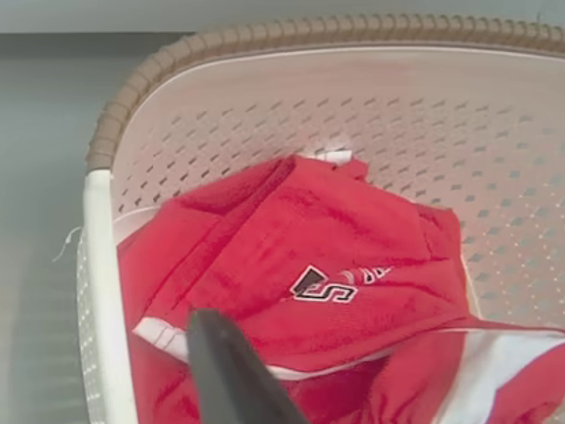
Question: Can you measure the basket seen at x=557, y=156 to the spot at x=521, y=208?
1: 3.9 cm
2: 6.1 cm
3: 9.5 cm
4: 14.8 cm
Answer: 1

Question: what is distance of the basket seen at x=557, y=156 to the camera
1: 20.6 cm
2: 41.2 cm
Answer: 2

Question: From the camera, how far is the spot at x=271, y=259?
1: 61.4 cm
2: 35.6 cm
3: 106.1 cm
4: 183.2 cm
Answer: 2

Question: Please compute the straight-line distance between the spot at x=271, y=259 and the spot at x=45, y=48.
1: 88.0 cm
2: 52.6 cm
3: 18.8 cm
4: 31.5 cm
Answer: 3

